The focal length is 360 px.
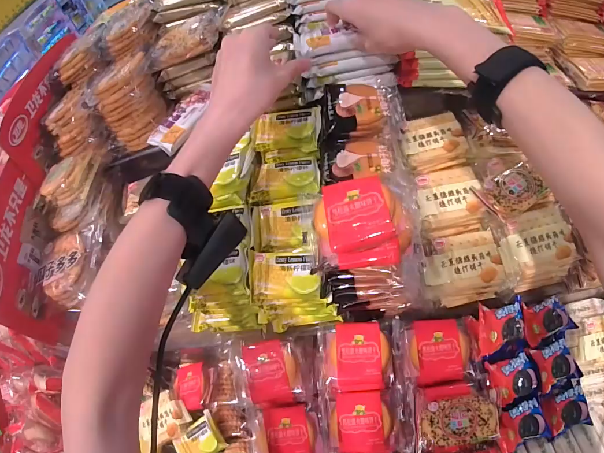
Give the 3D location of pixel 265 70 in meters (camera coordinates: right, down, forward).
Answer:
(-0.035, -0.136, 0.291)

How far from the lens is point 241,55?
0.930ft

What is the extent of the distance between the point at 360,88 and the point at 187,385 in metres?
0.427

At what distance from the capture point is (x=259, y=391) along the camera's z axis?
0.365 m

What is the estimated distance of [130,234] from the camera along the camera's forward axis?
22.6 centimetres

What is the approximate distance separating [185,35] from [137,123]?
126 mm

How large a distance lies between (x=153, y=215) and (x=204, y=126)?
8.3 centimetres

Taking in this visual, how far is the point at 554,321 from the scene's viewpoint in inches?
12.62

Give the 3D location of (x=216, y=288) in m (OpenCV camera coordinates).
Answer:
(-0.086, 0.060, 0.346)

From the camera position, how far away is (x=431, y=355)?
0.346 m

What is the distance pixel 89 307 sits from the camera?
0.205 metres

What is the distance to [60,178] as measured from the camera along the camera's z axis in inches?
14.63

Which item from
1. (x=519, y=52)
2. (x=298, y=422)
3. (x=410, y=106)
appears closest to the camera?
(x=519, y=52)

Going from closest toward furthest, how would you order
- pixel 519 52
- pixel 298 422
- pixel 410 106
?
1. pixel 519 52
2. pixel 298 422
3. pixel 410 106

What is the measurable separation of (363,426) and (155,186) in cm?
30.5

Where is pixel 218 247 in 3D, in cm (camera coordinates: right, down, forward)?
(-6.9, 1.6, 28.7)

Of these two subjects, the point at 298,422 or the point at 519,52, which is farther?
the point at 298,422

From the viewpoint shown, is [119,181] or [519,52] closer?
[519,52]

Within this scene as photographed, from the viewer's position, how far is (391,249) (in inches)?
10.82

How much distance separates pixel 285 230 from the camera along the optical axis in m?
0.367

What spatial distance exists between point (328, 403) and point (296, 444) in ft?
0.195

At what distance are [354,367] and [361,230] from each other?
0.176 metres
